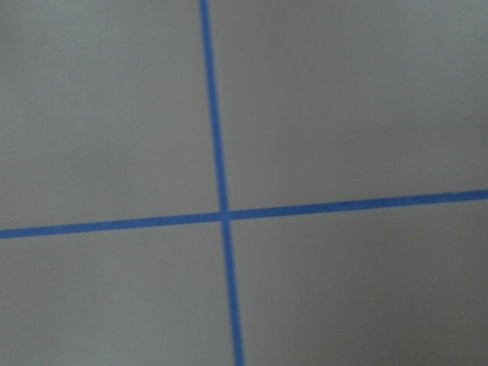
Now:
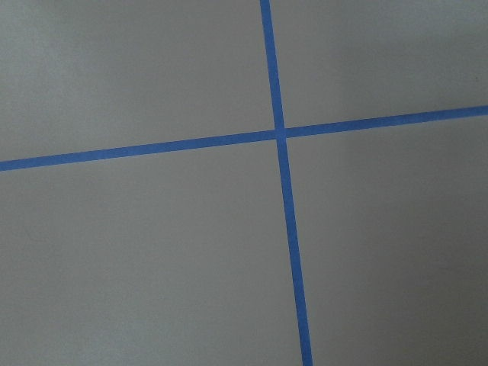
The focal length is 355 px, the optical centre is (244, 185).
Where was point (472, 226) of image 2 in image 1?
[414, 315]
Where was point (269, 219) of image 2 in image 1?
[213, 297]
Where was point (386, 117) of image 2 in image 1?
[329, 201]
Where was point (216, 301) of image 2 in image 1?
out of view
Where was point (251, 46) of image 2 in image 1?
[201, 129]
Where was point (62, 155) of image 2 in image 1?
[25, 228]
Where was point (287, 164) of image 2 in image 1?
[232, 244]
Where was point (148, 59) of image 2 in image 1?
[106, 140]
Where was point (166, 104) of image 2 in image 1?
[121, 183]
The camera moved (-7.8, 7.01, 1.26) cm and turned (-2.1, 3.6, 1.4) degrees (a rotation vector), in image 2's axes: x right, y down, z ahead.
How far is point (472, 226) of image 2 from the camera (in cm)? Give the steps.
In image 1: (414, 315)
Lens distortion: small
With the camera's turn undone = (414, 315) rotated by (2.1, -3.6, -1.4) degrees = (388, 293)
Parallax in x = 388 - 472 = -84 px
Pixels from centre = 388 - 244 = 144 px
Depth = (focal length * move right - pixels from centre * move ahead) / parallax = (355 * (-7.8) - 144 * 1.26) / (-84) = (-2769 - 181.44) / (-84) = -2950.44 / (-84) = 35.1 cm
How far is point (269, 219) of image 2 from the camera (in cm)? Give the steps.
In image 1: (213, 297)
Lens distortion: small
With the camera's turn undone = (213, 297) rotated by (2.1, -3.6, -1.4) degrees = (193, 285)
Parallax in x = 193 - 269 = -76 px
Pixels from centre = 193 - 244 = -51 px
Depth = (focal length * move right - pixels from centre * move ahead) / parallax = (355 * (-7.8) - (-51) * 1.26) / (-76) = (-2769 - (-64.26)) / (-76) = -2704.74 / (-76) = 35.6 cm
